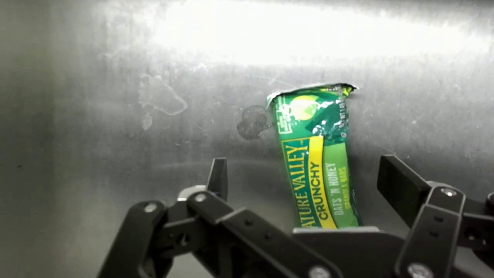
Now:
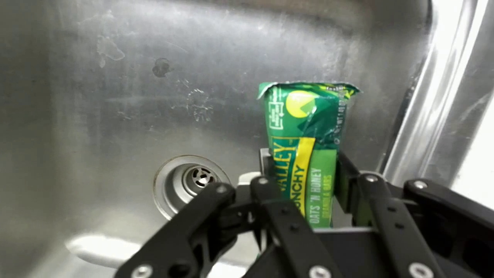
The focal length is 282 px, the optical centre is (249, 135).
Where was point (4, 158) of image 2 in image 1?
out of view
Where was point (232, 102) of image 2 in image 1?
hidden
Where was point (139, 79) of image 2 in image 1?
[211, 146]
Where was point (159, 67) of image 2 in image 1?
[250, 122]
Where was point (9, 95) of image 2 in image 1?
out of view
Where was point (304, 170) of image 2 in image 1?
moved
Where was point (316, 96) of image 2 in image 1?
moved
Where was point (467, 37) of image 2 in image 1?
out of view
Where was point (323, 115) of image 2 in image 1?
moved
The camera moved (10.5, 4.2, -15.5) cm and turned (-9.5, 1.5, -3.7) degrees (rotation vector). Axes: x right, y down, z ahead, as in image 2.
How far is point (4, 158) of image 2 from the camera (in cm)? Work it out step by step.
Same point in image 1: out of view, so can't triangulate
Depth by eye ~ 29.3 cm
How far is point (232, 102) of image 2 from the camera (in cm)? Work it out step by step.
Same point in image 1: hidden, so can't triangulate
Depth by eye ~ 34.5 cm
